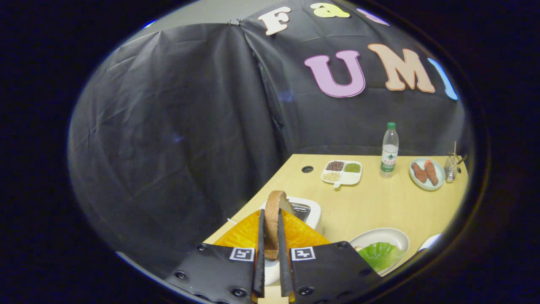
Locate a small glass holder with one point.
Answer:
(451,166)

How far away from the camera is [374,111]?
0.567 meters

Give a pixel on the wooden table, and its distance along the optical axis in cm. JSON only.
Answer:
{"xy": [363, 207], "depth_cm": 34.7}

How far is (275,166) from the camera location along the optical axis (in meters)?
0.911

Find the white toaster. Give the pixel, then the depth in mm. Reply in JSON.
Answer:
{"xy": [310, 213], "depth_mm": 214}

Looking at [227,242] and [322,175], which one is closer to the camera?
[227,242]

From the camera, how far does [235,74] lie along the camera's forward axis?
0.688m

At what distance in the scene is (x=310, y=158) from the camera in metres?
0.724

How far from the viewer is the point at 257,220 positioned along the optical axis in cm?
11.7

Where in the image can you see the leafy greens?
(382, 256)

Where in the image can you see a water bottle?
[389,149]

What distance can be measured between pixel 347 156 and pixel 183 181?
830mm

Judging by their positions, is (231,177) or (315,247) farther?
(231,177)

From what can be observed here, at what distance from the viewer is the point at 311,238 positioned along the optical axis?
0.085 m

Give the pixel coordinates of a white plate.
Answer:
(390,235)

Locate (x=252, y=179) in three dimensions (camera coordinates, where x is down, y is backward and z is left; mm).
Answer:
(152, -828, 128)

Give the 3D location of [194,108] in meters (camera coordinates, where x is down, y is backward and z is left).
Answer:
(-0.281, -0.575, 0.398)

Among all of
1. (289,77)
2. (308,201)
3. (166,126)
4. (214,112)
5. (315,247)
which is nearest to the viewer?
(315,247)

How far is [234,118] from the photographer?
716 millimetres

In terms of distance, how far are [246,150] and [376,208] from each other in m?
0.712

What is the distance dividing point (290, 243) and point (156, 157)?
0.669 m

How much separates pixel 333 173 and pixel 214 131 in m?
0.609

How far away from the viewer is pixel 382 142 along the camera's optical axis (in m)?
0.620
